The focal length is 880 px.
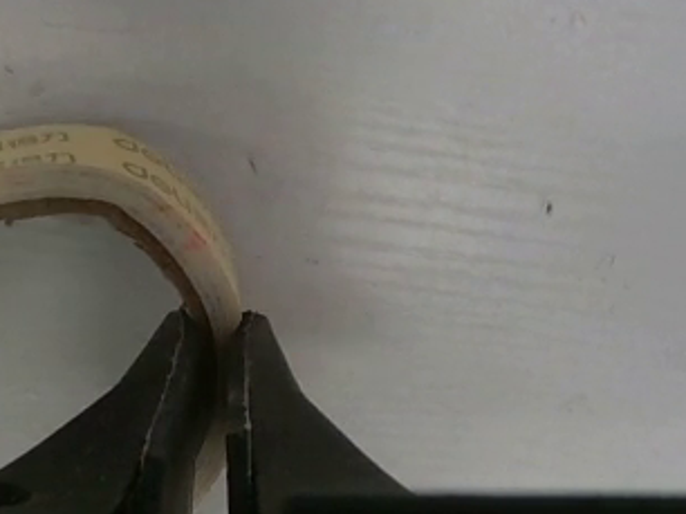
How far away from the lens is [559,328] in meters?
0.176

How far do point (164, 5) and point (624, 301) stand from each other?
103 millimetres

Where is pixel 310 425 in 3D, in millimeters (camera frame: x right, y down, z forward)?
(-4, 18, 95)

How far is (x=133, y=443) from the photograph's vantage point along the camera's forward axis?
88 millimetres

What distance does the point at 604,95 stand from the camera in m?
0.158

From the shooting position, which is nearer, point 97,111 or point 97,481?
point 97,481

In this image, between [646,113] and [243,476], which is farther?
[646,113]

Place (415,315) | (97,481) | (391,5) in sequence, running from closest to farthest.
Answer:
1. (97,481)
2. (391,5)
3. (415,315)

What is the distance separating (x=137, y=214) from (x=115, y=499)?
0.225ft

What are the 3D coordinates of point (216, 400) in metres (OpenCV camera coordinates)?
(-0.020, 0.023, 0.139)

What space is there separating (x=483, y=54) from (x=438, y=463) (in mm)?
84

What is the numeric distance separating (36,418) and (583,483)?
0.374ft

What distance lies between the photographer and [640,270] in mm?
173

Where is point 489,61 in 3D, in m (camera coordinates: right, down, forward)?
(0.025, -0.034, 0.153)

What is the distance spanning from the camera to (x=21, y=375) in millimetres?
165

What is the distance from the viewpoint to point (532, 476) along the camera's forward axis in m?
0.189

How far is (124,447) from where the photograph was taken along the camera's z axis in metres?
0.087

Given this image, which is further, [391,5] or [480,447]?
[480,447]

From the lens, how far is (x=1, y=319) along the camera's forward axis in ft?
0.523

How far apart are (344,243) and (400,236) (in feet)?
0.034

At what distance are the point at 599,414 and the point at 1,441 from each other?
121 millimetres

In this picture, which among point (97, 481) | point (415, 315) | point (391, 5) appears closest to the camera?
point (97, 481)

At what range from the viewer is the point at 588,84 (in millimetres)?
157
